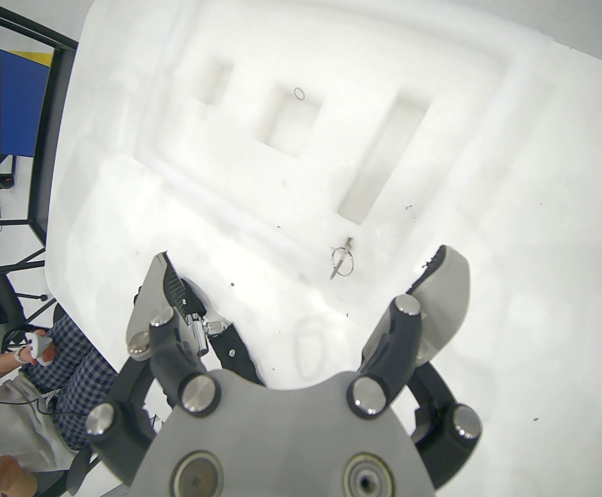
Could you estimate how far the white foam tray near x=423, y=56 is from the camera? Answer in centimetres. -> 14.6
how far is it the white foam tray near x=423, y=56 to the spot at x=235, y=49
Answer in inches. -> 6.4
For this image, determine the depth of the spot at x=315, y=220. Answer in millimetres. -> 186
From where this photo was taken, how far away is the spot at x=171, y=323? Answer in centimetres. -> 8.0
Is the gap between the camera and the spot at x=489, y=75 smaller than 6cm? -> No.
